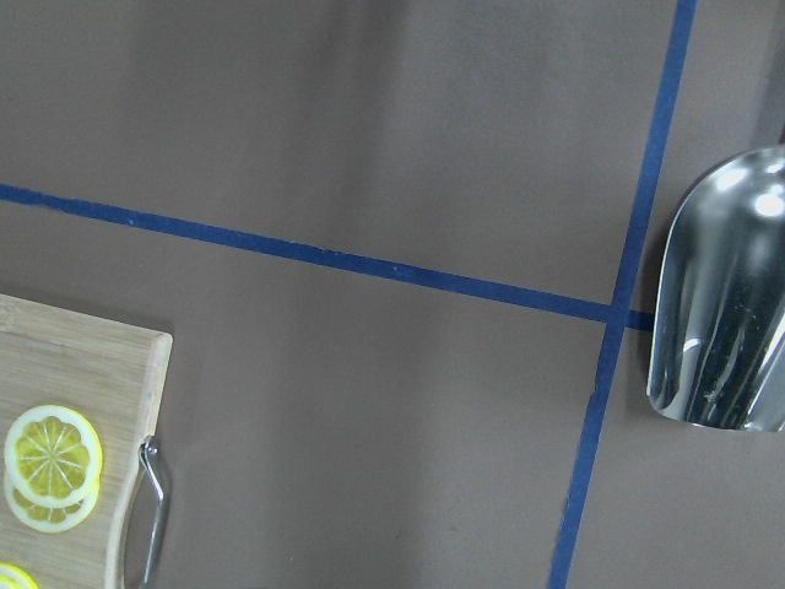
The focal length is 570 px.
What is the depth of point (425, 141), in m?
0.326
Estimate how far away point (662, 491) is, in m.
0.318
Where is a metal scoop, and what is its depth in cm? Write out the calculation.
Location: (718, 350)
Endpoints: (716, 167), (716, 427)
Size in the image = 427 - 167 = 260 px
True size ~ 13.9 cm
Distance = focal length * true size / size in the image = 570 * 13.9 / 260 = 30.5 cm
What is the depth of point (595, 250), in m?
0.318
